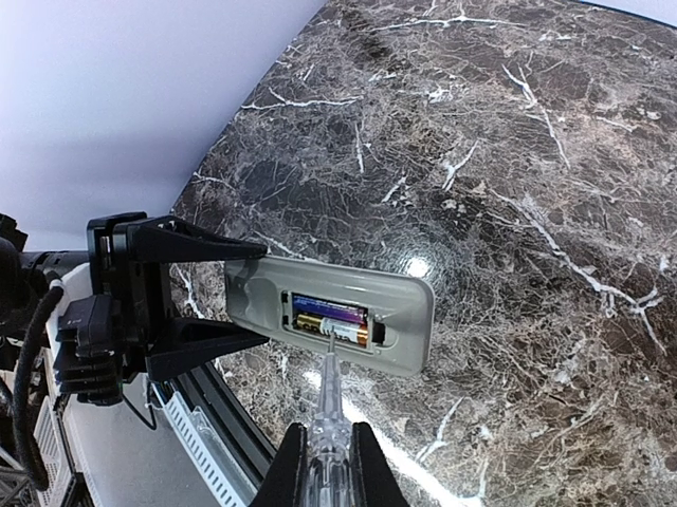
> For the log: distance between the spot at (183, 336) and the spot at (248, 406)?
A: 23 cm B: 12 cm
A: 23 cm
> Which of the spot at (417, 143) and the spot at (142, 361) is the camera farther from?
A: the spot at (417, 143) B: the spot at (142, 361)
A: the spot at (417, 143)
> From the camera's viewpoint, is the spot at (183, 336) closer in than the spot at (229, 457)?
A: Yes B: No
A: Yes
> Along the viewing direction, how far away is the spot at (469, 87)?
A: 39 cm B: 79 cm C: 20 cm
A: 39 cm
> From where this photo was taken, how far away is the spot at (600, 50)?
A: 21 cm B: 31 cm
B: 31 cm
> Estimate the distance that separates the spot at (229, 457) and the spot at (600, 50).
A: 131 cm B: 68 cm
B: 68 cm
